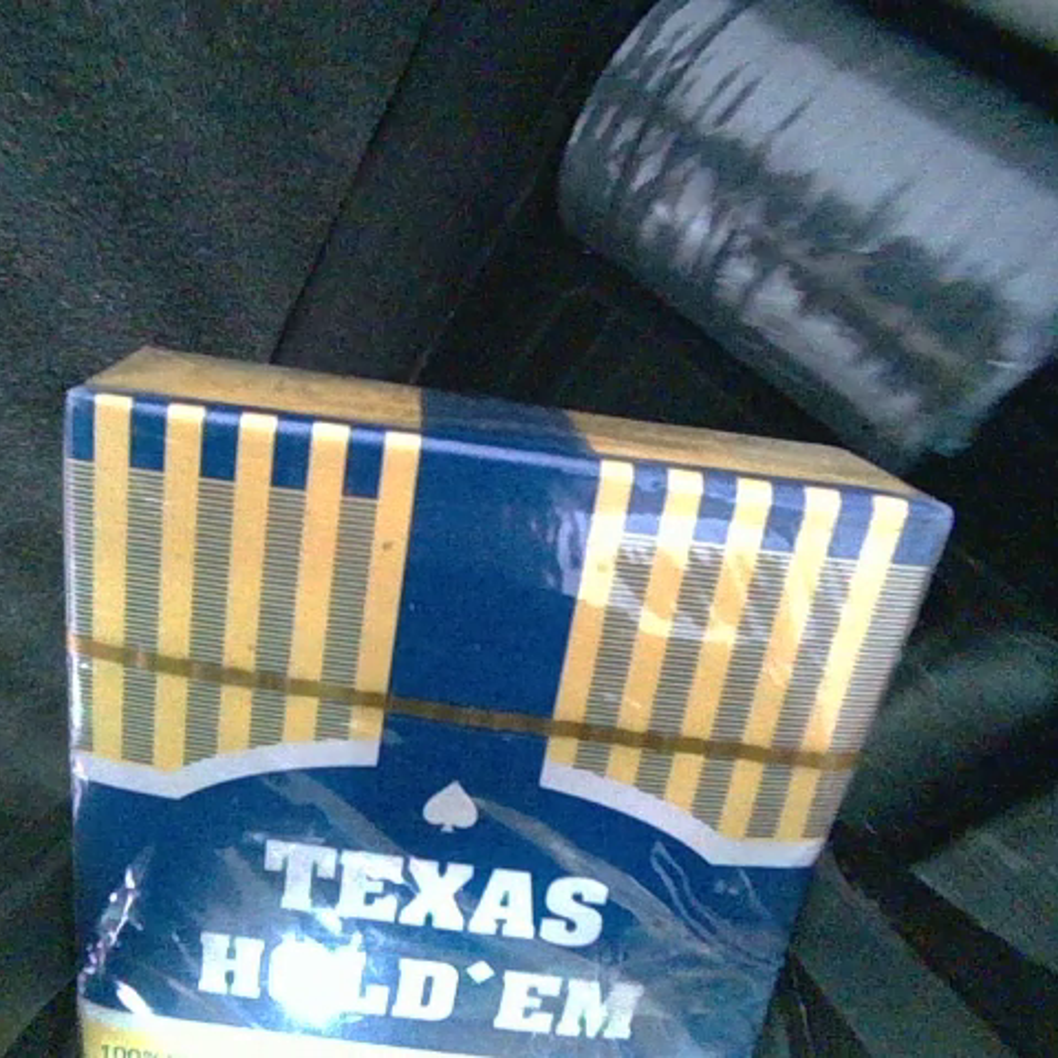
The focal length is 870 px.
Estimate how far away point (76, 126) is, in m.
0.111
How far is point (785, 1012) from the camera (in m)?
0.077
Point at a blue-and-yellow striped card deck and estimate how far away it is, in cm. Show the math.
Location: (477, 704)
Endpoints: (73, 704), (876, 704)
Size in pixels = 876 - 73 = 803 px
Physical size ≈ 6.1 cm
Distance = focal length · physical size / size in pixels = 870 · 6.1 / 803 = 6.6 cm
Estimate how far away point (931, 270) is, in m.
0.087
